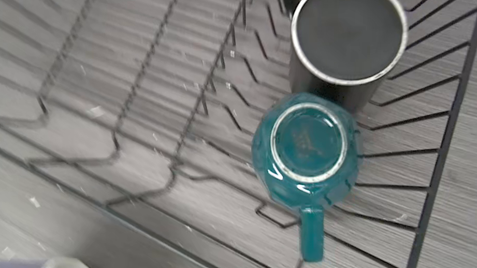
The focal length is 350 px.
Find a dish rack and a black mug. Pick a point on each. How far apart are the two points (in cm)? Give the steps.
Dish rack: pixel (104, 54), depth ≈ 42.8 cm
Black mug: pixel (349, 19), depth ≈ 25.5 cm
Gap in the image plane ≈ 24.4 cm
Depth gap = 42.8 - 25.5 = 17.3 cm
Straight-line distance = sqrt(gap in the image plane^2 + depth gap^2) = sqrt(24.4^2 + 17.3^2) = 29.9 cm
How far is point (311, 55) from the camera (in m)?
0.250
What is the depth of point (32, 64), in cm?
44.4
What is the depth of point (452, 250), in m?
0.309
